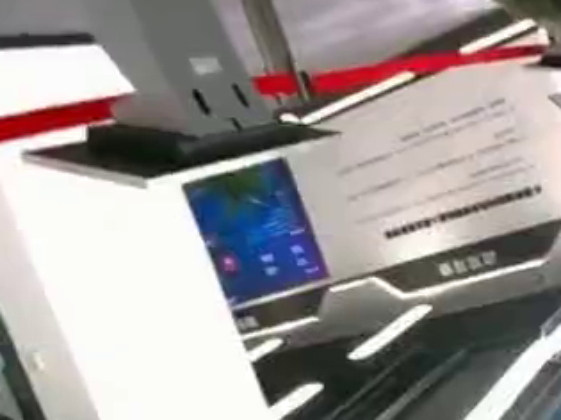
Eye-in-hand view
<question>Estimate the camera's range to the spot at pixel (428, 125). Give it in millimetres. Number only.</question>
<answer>6309</answer>
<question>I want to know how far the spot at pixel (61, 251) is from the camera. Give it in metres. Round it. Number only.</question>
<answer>3.33</answer>
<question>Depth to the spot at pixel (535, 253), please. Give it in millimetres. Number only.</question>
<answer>5811</answer>
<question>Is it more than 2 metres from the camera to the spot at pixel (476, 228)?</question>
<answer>yes</answer>
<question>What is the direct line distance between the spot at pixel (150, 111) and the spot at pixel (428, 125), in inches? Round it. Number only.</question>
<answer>203</answer>
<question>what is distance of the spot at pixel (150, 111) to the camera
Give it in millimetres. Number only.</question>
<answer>1381</answer>
